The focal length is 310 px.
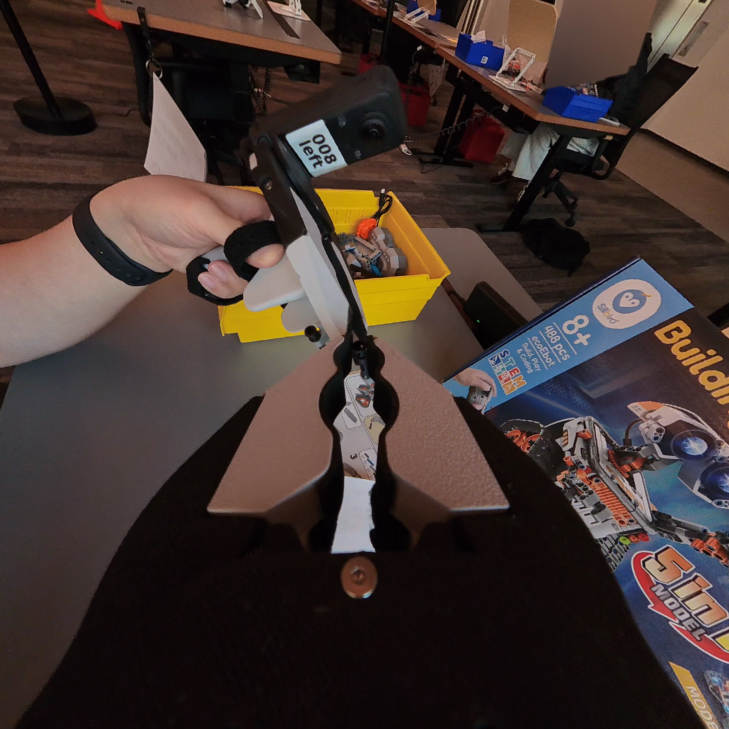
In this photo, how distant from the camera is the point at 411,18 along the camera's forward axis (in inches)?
98.56

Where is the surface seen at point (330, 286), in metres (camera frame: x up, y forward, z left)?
(0.043, 0.166, 0.018)

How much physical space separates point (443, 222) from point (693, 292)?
1973 mm

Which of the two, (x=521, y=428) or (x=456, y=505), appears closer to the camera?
(x=456, y=505)

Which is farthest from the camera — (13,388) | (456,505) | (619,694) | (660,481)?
(13,388)

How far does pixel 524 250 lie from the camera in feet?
7.130

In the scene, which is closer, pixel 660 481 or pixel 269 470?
pixel 269 470

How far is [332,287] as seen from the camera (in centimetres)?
16.6

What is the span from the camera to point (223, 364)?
1.236 feet

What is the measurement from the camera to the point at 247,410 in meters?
0.090

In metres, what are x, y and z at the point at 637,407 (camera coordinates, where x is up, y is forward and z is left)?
(-0.034, 0.243, -0.217)

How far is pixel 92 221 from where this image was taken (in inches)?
8.47

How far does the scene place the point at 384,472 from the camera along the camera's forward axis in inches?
2.86

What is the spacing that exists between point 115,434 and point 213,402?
0.300ft

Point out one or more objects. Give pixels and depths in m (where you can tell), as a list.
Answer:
- small black pin (361, 357)
- large blue kit box (591, 434): 0.260 m

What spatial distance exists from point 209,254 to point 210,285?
2.5 centimetres

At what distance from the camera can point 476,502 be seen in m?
0.065

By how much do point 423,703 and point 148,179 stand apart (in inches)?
10.76
